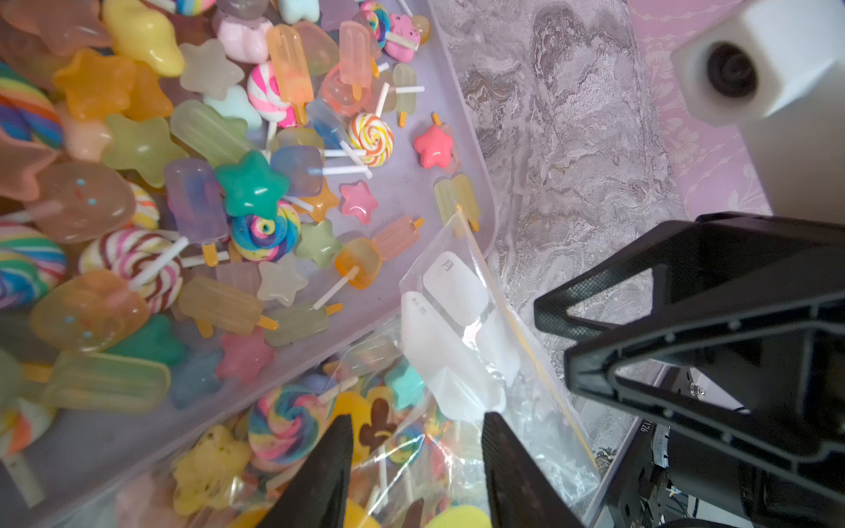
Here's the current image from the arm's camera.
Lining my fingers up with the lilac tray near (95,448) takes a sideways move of 10.7 cm left.
